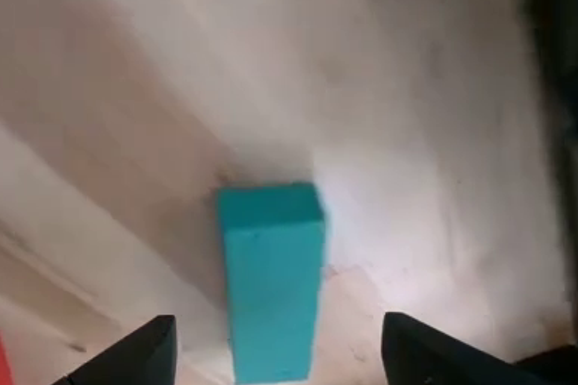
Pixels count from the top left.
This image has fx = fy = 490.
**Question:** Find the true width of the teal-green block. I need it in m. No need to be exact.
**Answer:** My estimate is 0.02 meters.

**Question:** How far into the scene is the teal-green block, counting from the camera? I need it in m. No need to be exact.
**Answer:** Close to 0.11 meters.

